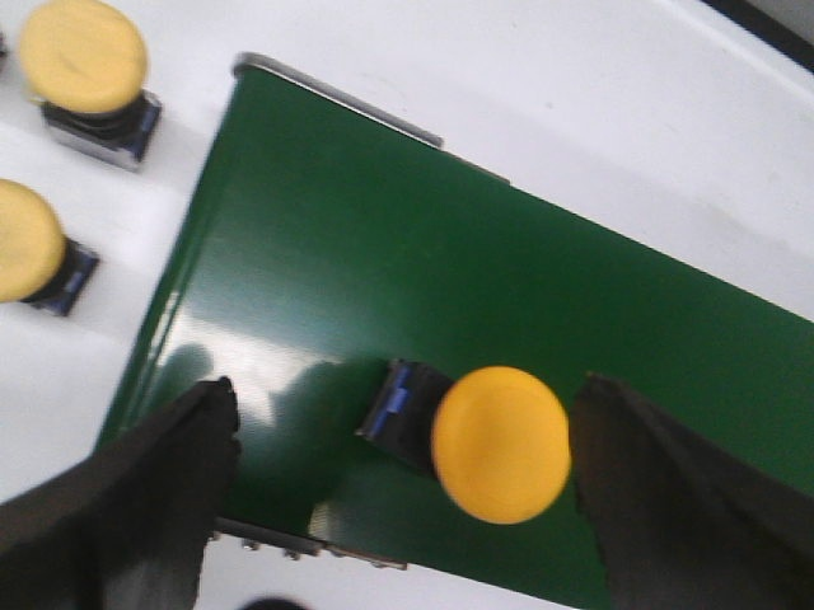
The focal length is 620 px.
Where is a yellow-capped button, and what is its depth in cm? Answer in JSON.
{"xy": [501, 456], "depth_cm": 15.7}
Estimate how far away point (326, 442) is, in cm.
21.7
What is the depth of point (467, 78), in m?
0.335
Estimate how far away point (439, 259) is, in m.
0.240
